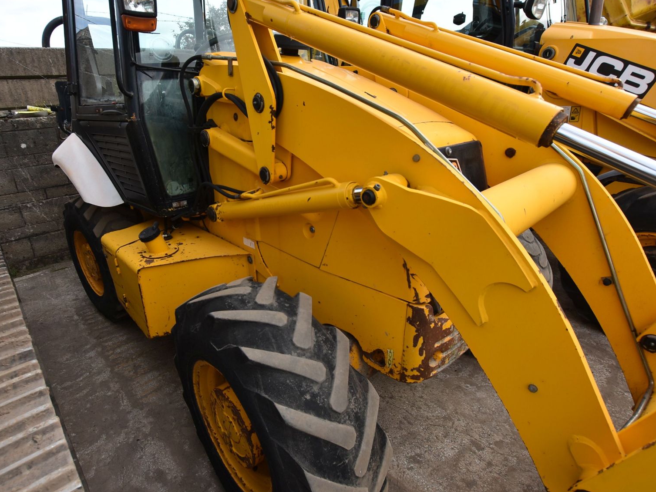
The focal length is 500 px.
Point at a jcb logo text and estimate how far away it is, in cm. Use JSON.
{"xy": [614, 68], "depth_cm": 247.3}
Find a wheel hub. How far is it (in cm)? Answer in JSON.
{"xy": [231, 433], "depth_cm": 150.1}
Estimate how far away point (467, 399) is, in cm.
195.2
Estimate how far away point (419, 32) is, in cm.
191.6
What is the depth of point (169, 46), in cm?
193.2
